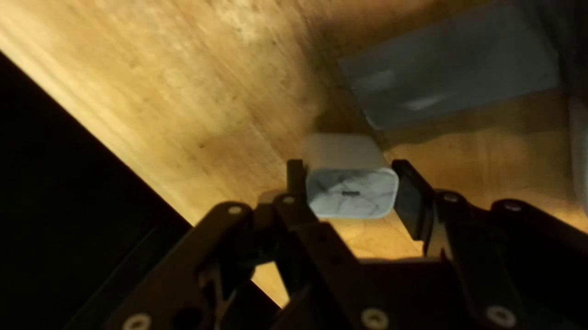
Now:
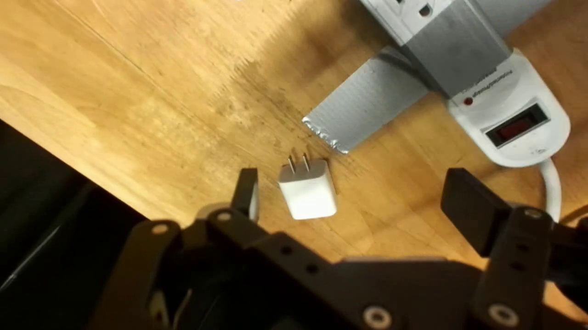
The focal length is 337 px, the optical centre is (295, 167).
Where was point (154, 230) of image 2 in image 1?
on the gripper
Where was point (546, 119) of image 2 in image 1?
out of view
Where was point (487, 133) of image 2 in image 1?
out of view
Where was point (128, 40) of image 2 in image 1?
out of view
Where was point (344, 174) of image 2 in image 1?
hidden
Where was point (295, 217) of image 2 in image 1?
hidden
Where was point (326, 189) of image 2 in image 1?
hidden
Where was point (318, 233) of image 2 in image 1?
hidden
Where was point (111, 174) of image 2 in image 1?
[18, 38]
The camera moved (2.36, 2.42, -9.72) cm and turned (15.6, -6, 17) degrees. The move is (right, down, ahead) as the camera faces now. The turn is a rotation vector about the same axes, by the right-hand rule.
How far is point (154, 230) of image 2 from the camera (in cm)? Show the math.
Match in image 1: it moves with the camera, so can't triangulate
Depth by eye ≈ 10.1 cm
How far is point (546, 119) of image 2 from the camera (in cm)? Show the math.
Match in image 1: out of view, so can't triangulate
Depth by eye ≈ 20.8 cm
